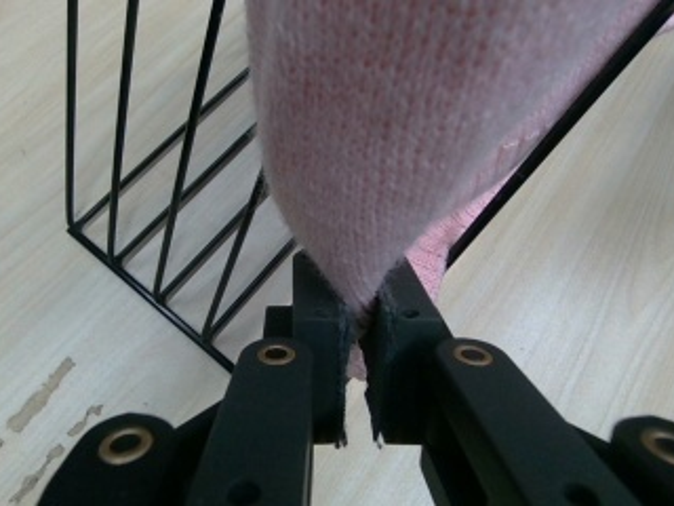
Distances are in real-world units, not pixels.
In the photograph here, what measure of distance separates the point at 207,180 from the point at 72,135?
3.09 inches

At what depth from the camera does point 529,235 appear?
271 mm

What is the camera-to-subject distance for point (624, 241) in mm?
277

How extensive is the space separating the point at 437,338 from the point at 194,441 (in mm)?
44

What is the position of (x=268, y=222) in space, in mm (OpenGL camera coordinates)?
(-39, 17, -252)

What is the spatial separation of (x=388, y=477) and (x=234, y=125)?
20.9cm

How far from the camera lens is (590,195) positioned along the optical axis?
286 mm

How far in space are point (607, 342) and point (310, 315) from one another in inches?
9.04

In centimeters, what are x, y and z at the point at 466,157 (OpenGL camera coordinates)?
(1.9, 1.4, -6.8)

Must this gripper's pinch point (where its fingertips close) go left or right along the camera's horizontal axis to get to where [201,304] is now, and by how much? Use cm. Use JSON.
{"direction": "left", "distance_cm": 7.2}

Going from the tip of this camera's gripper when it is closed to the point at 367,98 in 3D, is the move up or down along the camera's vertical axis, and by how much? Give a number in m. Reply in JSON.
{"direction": "up", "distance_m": 0.028}

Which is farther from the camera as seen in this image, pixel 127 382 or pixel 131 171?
pixel 131 171

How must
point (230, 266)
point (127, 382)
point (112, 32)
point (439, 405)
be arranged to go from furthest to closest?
1. point (112, 32)
2. point (127, 382)
3. point (230, 266)
4. point (439, 405)

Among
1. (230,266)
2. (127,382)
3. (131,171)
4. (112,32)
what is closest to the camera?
(230,266)

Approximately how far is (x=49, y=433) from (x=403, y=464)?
16.5cm

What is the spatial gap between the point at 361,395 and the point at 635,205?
0.20 m

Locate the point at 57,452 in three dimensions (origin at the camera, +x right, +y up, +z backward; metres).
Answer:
(-0.127, -0.091, -0.197)

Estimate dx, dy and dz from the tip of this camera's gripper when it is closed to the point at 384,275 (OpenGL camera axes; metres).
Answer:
(0.007, 0.002, 0.024)

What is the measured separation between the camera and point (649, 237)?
0.28m

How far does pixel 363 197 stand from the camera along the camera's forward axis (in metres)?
0.07

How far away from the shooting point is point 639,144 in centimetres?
30.6

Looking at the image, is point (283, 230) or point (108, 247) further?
point (283, 230)

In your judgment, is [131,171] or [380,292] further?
[131,171]

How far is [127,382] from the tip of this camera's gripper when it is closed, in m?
0.15

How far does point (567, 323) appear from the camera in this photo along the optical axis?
0.25 meters

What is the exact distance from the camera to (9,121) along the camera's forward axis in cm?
25.3

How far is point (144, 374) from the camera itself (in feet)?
0.70
